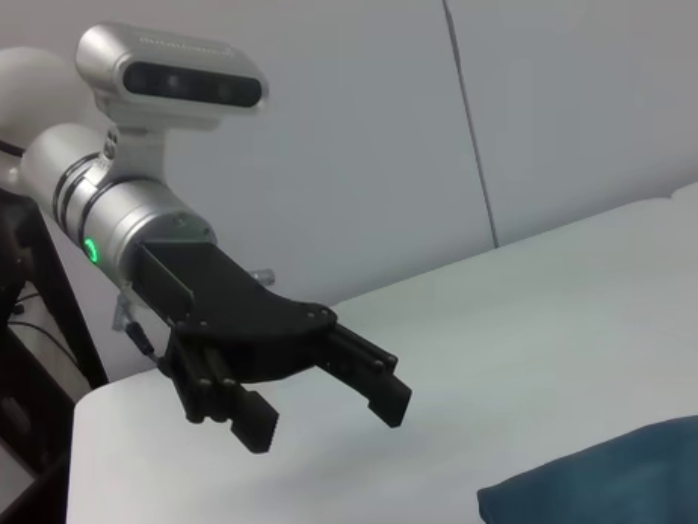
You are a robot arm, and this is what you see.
Prompt: camera to the point at x=423, y=80 distance pls
Give it in millimeters.
Response: 836 mm

Prompt: camera to the point at x=490, y=523 distance pls
Give it in millimeters.
Response: 493 mm

Prompt: camera to the point at x=571, y=265 distance pls
Give it in millimeters.
Response: 814 mm

Prompt: camera to the point at x=602, y=378 distance pls
Give it in millimeters.
Response: 618 mm

